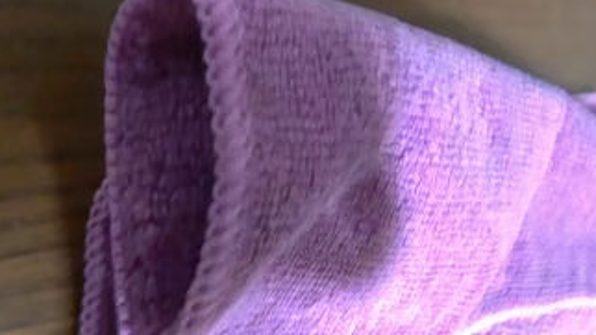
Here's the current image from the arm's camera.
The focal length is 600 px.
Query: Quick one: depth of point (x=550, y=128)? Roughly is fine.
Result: 18 centimetres.
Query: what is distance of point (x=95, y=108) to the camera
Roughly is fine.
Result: It's roughly 11 centimetres from the lens.
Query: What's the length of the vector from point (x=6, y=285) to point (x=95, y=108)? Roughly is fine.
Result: Straight line: 4 centimetres.
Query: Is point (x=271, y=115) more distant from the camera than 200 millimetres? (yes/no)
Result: No.
